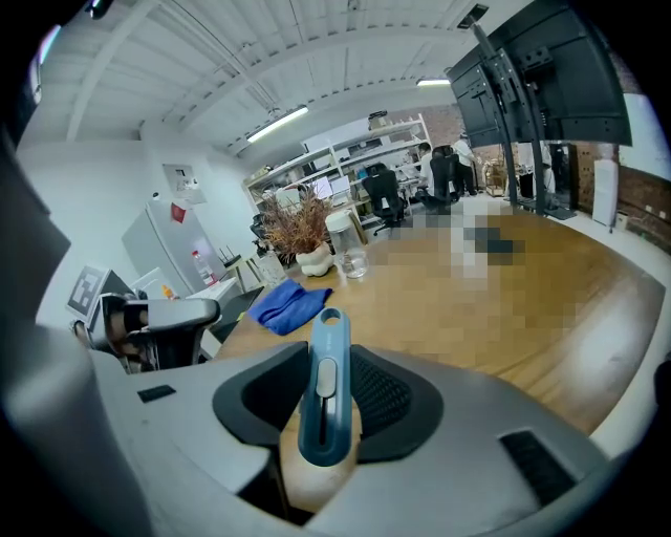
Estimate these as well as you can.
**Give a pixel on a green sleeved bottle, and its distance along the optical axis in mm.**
I'd need a view that shows the green sleeved bottle, and this one doesn't.

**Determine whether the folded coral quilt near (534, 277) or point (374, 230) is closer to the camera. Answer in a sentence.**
I can't answer that: there isn't a folded coral quilt in the photo.

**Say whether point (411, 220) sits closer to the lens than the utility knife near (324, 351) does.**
No.

